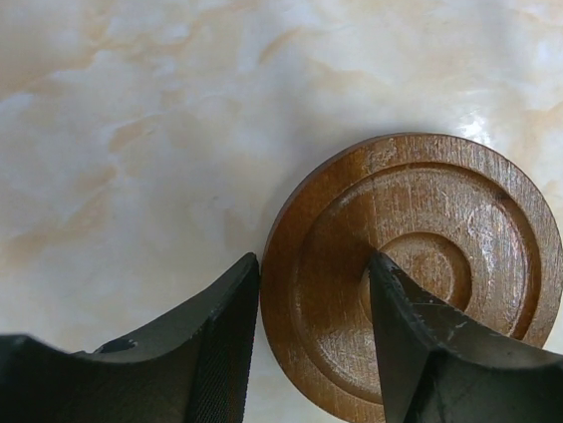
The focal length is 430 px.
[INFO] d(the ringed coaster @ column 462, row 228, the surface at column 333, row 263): 46mm
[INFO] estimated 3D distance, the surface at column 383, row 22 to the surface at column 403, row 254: 79mm
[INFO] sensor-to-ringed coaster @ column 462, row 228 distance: 144mm
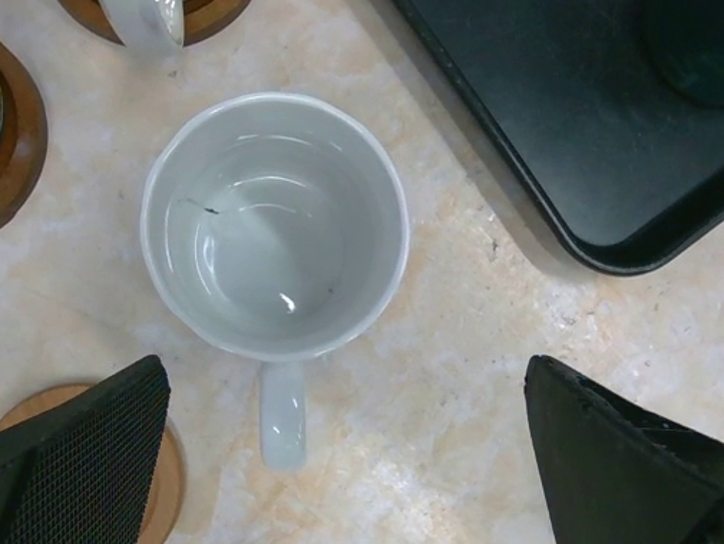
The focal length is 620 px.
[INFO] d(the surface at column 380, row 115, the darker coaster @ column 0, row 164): 177mm
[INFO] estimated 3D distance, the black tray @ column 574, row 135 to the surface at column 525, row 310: 93mm
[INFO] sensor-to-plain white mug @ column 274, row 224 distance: 292mm
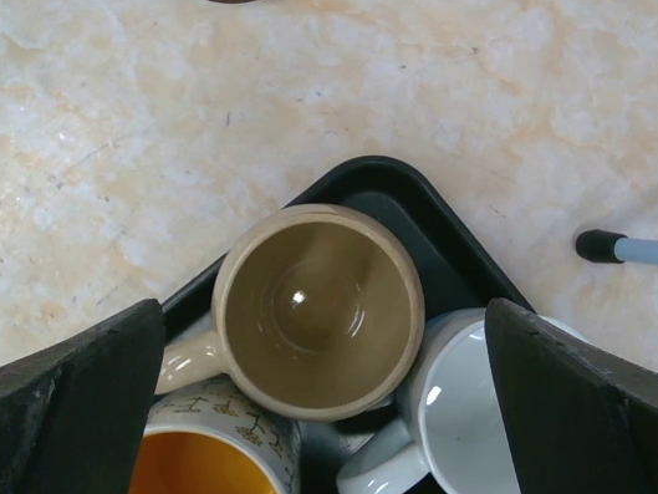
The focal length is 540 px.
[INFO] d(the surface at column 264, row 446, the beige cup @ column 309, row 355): 89mm
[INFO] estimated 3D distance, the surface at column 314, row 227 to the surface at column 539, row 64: 196mm
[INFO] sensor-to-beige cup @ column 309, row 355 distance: 291mm
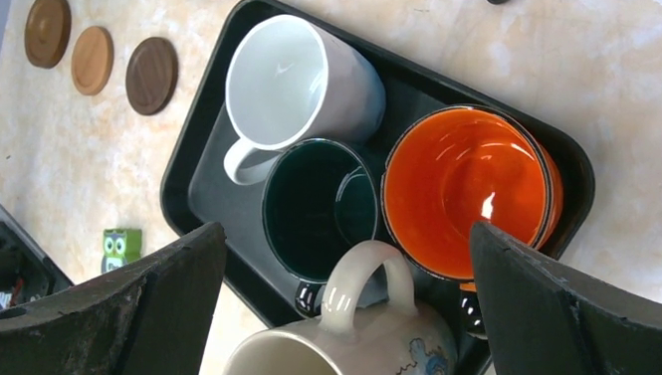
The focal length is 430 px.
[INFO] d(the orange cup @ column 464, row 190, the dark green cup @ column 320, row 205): 103mm
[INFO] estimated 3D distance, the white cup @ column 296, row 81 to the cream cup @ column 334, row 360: 211mm
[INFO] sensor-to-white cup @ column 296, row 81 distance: 328mm
